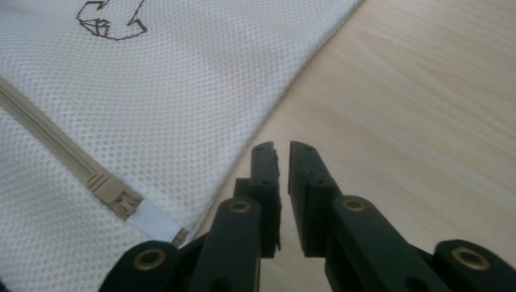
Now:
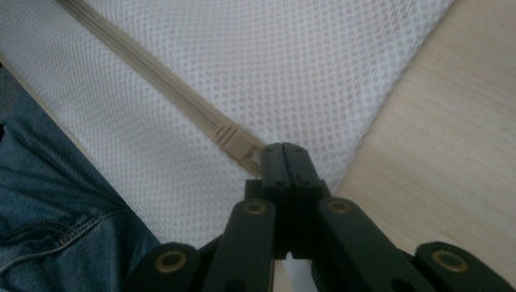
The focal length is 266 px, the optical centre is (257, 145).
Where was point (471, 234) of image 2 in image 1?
[304, 260]
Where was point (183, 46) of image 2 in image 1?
[81, 104]
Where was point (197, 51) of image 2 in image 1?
[95, 110]
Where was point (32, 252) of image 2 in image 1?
out of view
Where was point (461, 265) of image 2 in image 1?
on the gripper
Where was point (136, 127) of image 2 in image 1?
[18, 175]
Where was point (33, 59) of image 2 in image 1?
out of view
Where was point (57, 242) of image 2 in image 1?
out of view
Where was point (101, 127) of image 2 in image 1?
out of view
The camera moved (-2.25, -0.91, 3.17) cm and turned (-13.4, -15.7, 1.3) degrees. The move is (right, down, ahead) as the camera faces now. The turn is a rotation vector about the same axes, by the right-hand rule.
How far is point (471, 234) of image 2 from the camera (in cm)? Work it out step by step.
Same point in image 1: (304, 260)
Lens distortion: small
Corrected for the turn = (304, 260) rotated by (13.4, 15.7, -1.3) degrees = (381, 196)
Parallax in x = 381 − 471 = -90 px
Pixels from centre = 381 − 257 = 124 px
Depth = (focal length × move right − pixels from centre × move ahead) ÷ parallax = (266 × (-2.25) − 124 × 3.17) ÷ (-90) = (-598.5 − 393.08) ÷ (-90) = -991.58 ÷ (-90) = 11.0 cm
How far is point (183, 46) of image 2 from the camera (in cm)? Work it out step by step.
Same point in image 1: (81, 104)
Lens distortion: small
Corrected for the turn = (81, 104) rotated by (13.4, 15.7, -1.3) degrees = (163, 49)
Parallax in x = 163 − 183 = -20 px
Pixels from centre = 163 − 257 = -94 px
Depth = (focal length × move right − pixels from centre × move ahead) ÷ parallax = (266 × (-2.25) − (-94) × 3.17) ÷ (-20) = (-598.5 − (-297.98)) ÷ (-20) = -300.52 ÷ (-20) = 15.0 cm
